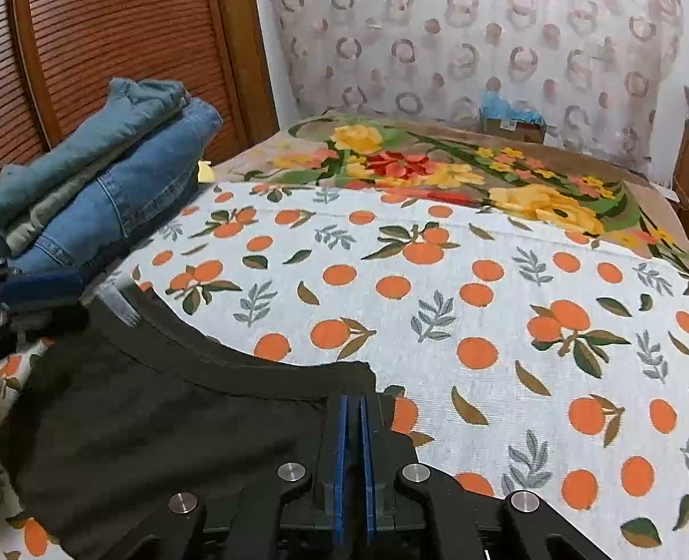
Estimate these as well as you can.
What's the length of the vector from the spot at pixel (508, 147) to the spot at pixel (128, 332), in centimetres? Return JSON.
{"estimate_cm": 122.5}
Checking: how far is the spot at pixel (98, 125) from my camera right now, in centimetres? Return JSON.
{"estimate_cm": 24.6}
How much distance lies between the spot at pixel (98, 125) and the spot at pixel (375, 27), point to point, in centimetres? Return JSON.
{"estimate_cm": 185.2}
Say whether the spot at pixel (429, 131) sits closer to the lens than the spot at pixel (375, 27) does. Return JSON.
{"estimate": true}
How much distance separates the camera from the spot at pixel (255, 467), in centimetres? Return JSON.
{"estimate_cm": 11.6}
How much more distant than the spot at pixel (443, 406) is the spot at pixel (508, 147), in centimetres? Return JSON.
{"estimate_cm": 91.8}
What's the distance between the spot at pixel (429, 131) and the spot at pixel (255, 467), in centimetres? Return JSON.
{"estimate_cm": 130.5}
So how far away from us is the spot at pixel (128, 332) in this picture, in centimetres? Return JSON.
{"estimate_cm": 16.9}
